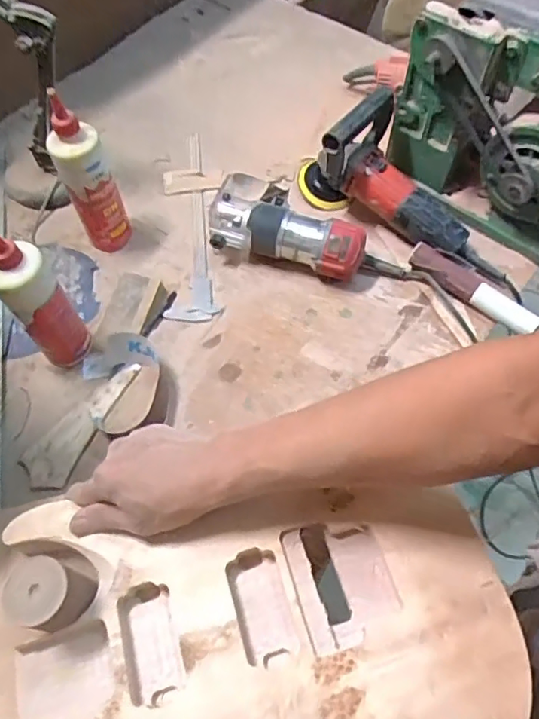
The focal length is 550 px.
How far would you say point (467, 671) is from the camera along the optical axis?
401mm

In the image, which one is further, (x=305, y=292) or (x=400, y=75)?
(x=400, y=75)

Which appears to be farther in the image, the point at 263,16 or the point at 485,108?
the point at 263,16

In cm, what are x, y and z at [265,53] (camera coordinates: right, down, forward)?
(-0.8, -55.4, 100.8)

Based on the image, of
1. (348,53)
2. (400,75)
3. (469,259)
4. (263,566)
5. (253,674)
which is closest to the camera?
(253,674)

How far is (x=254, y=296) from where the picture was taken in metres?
0.773

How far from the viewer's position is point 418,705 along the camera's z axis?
15.38 inches

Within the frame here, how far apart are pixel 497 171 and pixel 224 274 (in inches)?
15.65

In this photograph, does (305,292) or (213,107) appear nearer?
(305,292)

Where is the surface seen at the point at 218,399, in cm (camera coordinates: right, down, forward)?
(-6.4, 5.1, 69.9)

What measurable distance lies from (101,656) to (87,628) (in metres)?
0.024

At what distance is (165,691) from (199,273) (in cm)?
53.2

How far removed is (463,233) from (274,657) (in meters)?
0.593

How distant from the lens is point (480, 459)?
354 millimetres

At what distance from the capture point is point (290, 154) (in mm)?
1032

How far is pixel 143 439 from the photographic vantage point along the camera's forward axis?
1.467 ft

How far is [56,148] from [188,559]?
511 mm

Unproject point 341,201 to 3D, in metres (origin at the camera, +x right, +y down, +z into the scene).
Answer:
(0.108, -0.237, 0.835)

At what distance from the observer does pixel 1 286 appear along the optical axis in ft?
1.903

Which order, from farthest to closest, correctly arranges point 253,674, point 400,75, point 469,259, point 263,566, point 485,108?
point 400,75 > point 469,259 > point 485,108 > point 263,566 > point 253,674

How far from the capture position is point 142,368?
72.2 centimetres

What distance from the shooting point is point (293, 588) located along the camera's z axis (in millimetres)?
434
